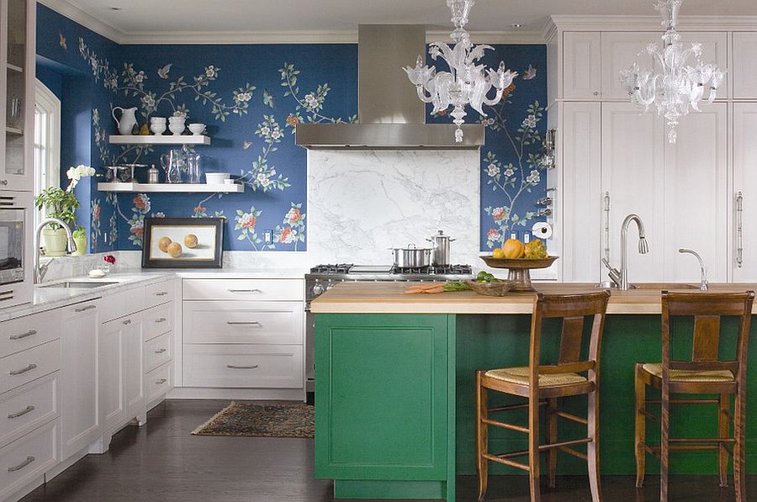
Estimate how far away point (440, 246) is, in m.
5.945
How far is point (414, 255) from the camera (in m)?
5.805
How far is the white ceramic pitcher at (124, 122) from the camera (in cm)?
625.4
